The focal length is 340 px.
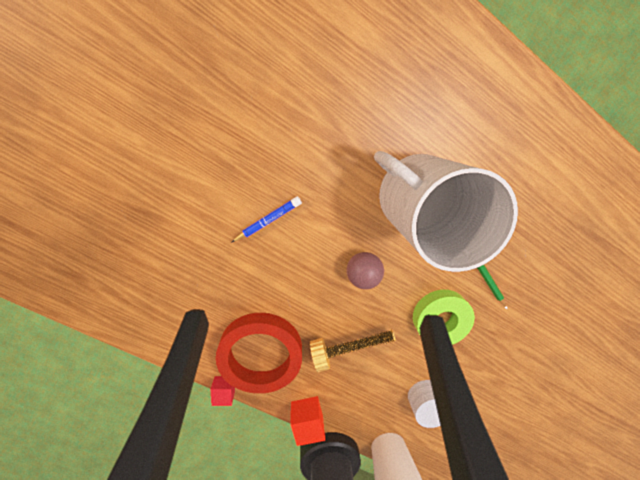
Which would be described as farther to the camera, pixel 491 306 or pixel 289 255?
pixel 491 306

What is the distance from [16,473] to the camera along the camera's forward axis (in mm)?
1517

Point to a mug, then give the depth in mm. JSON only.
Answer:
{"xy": [450, 212], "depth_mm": 377}

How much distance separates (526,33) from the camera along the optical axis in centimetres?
104.2

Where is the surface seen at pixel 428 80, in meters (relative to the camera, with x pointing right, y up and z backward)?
(0.110, 0.161, -0.339)

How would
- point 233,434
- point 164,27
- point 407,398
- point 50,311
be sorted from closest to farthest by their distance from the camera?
1. point 164,27
2. point 50,311
3. point 407,398
4. point 233,434

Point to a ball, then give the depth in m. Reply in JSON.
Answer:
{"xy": [365, 270], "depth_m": 0.362}

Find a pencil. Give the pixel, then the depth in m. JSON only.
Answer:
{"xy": [492, 284], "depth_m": 0.416}

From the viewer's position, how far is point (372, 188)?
1.225 ft

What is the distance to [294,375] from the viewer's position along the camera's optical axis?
42.4cm

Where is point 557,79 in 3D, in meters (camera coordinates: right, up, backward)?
(0.245, 0.166, -0.347)

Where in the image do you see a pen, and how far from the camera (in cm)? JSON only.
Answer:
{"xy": [269, 218], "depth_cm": 36.8}

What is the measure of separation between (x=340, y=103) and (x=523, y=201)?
24.0 centimetres

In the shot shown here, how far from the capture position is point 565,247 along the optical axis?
41.5cm

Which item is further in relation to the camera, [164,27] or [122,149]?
[122,149]

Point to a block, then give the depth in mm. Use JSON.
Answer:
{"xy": [221, 392], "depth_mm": 425}

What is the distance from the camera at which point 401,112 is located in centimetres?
34.8

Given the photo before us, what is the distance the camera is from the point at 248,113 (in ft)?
1.112

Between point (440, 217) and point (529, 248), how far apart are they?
0.414 feet

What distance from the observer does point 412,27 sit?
1.058 ft

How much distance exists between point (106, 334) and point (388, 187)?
1.249 feet

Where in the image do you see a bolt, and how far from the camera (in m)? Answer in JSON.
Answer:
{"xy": [329, 352], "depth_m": 0.416}

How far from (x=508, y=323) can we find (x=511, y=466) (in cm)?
28.0
